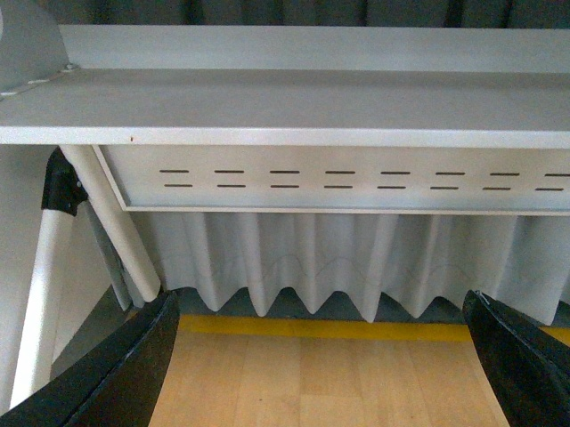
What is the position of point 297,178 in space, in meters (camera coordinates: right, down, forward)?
(0.019, -0.063, 0.559)

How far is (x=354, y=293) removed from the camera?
2.601ft

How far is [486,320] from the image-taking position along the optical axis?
0.09m

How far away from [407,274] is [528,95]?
0.43m

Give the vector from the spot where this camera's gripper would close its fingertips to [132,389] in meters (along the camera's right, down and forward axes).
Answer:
(-0.042, 0.015, -0.026)

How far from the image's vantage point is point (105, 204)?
1.757ft

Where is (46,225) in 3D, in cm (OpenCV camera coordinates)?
(-31.4, 0.9, 46.5)

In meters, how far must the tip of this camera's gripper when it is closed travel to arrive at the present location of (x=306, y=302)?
0.73

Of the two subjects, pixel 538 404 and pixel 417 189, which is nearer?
pixel 538 404

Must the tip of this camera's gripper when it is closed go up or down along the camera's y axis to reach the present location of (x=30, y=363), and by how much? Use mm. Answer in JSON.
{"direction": "down", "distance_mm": 155}

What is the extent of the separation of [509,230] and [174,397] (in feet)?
2.30

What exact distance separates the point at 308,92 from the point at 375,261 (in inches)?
14.29

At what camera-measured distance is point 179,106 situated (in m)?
0.43

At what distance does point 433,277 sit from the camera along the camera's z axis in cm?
78.5

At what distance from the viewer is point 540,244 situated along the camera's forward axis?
672 mm

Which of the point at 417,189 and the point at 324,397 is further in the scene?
the point at 324,397

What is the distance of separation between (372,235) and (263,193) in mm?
264

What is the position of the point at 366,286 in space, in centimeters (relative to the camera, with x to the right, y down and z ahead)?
(17.1, 14.3, 74.5)

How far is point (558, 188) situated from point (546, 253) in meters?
0.16

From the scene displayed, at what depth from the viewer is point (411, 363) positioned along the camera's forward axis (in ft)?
2.34

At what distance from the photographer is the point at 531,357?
7.4cm

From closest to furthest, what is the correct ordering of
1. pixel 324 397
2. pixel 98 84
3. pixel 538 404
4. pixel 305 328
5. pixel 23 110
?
pixel 538 404
pixel 23 110
pixel 98 84
pixel 324 397
pixel 305 328

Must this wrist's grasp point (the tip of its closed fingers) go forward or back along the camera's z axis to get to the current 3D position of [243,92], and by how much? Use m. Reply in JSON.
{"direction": "forward", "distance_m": 0.377}

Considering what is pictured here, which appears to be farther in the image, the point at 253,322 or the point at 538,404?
the point at 253,322

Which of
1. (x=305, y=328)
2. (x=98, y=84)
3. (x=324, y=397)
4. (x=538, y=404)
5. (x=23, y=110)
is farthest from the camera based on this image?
(x=305, y=328)

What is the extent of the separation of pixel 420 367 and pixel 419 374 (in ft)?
0.05

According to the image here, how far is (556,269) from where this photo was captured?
0.65m
